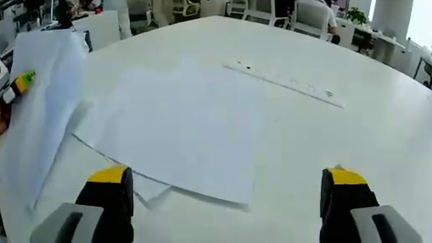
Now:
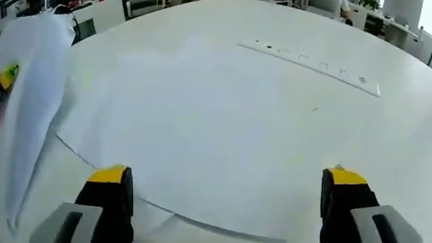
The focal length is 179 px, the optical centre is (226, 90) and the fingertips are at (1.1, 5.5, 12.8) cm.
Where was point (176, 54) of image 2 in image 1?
[175, 72]
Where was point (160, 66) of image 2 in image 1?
[162, 82]
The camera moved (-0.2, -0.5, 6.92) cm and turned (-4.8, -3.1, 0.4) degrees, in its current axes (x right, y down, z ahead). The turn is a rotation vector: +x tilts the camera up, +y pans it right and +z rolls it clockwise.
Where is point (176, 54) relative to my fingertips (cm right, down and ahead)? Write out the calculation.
Same point in image 1: (175, 72)
Lens distortion: small
With the camera's turn undone = (175, 72) rotated by (4.8, 3.1, -0.4) degrees = (185, 57)
Shift in x = 185 - 176 = 9 px, too small to triangulate
Depth by eye ≈ 31.1 cm
Right of the camera ≈ -9.1 cm
Down from the camera ≈ -6.6 cm
From the fingertips = (right, down, depth) - fingertips = (-9.1, -6.6, 31.1) - (1.1, 5.5, 12.8) = (-10.2, -12.1, 18.3) cm
If I closed now, would that point be between the fingertips? no
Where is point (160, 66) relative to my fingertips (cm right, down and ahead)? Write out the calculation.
Same point in image 1: (162, 82)
Lens distortion: small
With the camera's turn undone = (162, 82) rotated by (4.8, 3.1, -0.4) degrees = (172, 68)
Shift in x = 172 - 160 = 12 px
Pixels from centre = 172 - 226 = -54 px
Depth = (focal length × move right - pixels from centre × move ahead) / shift = (179 × (-0.2) - (-54) × 6.92) / 12 = (-35.8 - (-373.68)) / 12 = 337.88 / 12 = 28.2 cm
Right of the camera ≈ -11.0 cm
Down from the camera ≈ -4.0 cm
From the fingertips = (right, down, depth) - fingertips = (-11.0, -4.0, 28.2) - (1.1, 5.5, 12.8) = (-12.1, -9.5, 15.4) cm
If I closed now, would that point be between the fingertips? no
